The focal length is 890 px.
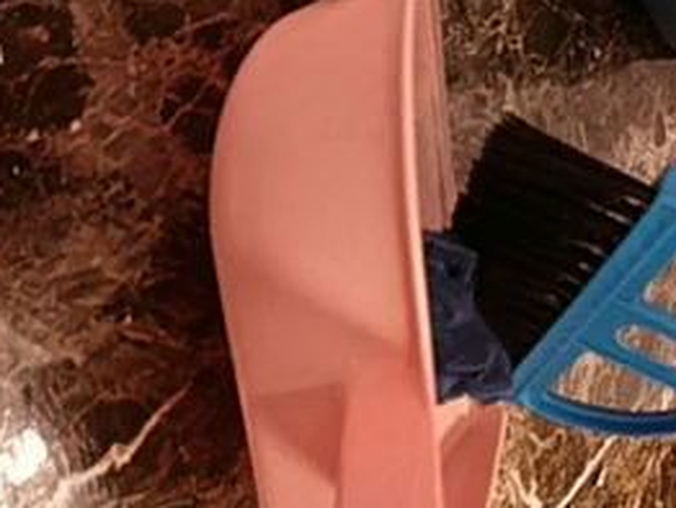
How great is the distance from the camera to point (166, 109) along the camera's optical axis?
0.536 ft

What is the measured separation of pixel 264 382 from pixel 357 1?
6.1 centimetres

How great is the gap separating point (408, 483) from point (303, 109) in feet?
0.178

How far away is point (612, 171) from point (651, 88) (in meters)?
0.228

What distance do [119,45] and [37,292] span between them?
4.6cm

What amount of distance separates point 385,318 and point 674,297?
328mm

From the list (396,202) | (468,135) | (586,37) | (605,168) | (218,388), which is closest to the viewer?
(396,202)

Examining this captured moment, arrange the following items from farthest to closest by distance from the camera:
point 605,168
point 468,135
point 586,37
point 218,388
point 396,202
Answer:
point 586,37 > point 468,135 > point 218,388 > point 605,168 > point 396,202

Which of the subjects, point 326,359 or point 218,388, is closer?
point 326,359

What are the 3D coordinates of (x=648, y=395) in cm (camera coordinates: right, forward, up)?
(14.6, 39.9, -6.9)

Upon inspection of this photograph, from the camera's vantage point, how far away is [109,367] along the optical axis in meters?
0.161

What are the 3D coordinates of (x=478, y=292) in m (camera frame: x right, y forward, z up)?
(0.030, 0.190, -0.009)

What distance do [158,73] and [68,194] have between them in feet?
0.096

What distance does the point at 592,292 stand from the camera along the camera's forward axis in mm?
178

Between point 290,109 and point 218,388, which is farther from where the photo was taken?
point 218,388

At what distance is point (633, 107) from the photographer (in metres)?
0.341

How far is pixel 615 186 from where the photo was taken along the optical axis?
0.503 ft

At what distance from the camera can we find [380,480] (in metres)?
0.108

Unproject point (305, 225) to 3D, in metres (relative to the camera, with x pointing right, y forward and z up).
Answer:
(-0.005, 0.126, 0.004)

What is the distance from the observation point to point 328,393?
0.132m

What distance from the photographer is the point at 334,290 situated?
12.6 centimetres

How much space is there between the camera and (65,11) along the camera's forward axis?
14.3 centimetres
